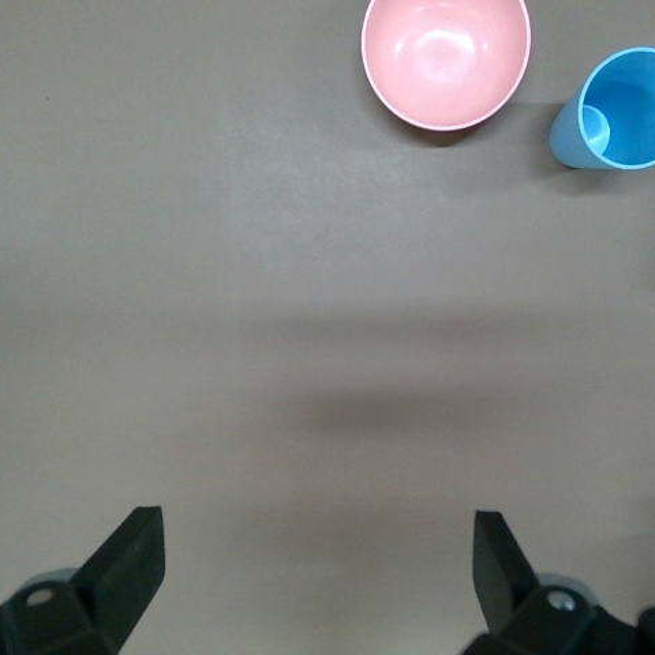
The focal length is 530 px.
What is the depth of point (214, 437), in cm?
54.0
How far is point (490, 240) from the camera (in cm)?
50.1
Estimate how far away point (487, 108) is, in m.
0.438
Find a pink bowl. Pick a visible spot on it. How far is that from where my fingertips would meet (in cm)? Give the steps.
Where the fingertips would meet: at (323, 521), depth ≈ 16.4 cm
Pink bowl: at (444, 60), depth ≈ 46.1 cm
Forward = object depth - fingertip depth = 46.1 - 16.4 = 29.7 cm
Right of the fingertips ≈ 8.6 cm
Down from the fingertips ≈ -29.6 cm
Straight-line distance = √(forward² + right² + down²) = √(29.7² + 8.6² + (-29.6)²) = 42.8 cm
